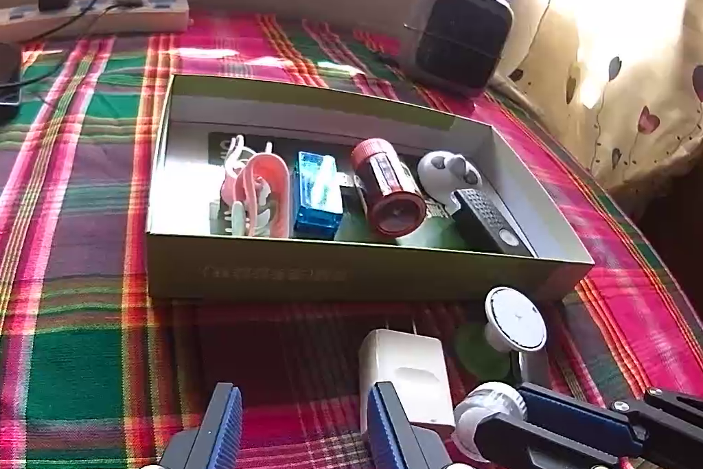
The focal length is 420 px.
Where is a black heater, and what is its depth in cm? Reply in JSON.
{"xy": [457, 36], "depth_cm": 38.2}
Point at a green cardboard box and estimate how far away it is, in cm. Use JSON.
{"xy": [358, 276], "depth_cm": 17.5}
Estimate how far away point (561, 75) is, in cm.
55.5
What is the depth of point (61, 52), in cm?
30.8
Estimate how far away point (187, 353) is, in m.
0.155
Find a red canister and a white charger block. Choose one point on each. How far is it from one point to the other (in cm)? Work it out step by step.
Red canister: at (386, 187), depth ≈ 20.4 cm
White charger block: at (406, 372), depth ≈ 14.9 cm
Gap in the image plane ≈ 8.1 cm
Depth gap = 20.4 - 14.9 = 5.5 cm
Distance = sqrt(gap in the image plane^2 + depth gap^2) = sqrt(8.1^2 + 5.5^2) = 9.8 cm
